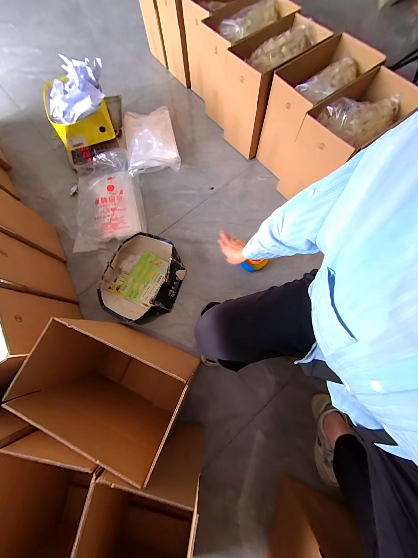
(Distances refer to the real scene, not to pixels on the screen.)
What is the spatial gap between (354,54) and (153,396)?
1.46 metres

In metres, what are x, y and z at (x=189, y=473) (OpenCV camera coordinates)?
(-0.059, 0.601, 0.617)

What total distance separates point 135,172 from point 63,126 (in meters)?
0.29

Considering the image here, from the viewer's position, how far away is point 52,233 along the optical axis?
32.18 inches

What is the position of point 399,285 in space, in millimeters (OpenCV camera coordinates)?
(187, 6, 196)

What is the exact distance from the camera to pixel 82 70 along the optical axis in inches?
31.84

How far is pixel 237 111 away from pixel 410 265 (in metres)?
1.00

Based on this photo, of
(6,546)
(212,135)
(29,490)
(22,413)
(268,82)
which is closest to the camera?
(22,413)

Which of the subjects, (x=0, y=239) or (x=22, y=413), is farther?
(x=0, y=239)

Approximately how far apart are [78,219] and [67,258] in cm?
19.0

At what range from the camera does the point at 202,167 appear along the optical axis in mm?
1001

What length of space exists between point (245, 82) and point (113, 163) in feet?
2.13

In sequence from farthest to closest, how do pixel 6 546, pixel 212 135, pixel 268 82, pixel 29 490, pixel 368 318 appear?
pixel 212 135 > pixel 268 82 > pixel 29 490 > pixel 6 546 > pixel 368 318

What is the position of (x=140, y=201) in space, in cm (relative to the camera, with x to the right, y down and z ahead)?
(-30.6, -34.6, 89.4)

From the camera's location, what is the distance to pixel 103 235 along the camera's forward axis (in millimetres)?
855

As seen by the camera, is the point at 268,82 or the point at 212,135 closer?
the point at 268,82

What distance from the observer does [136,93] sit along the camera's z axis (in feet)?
3.84

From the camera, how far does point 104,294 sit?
0.80 metres

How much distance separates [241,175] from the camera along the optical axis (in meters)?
0.97

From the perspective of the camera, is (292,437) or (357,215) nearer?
(357,215)

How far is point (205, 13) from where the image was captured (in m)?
0.81

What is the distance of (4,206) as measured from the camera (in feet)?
2.13

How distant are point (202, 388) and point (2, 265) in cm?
71.6
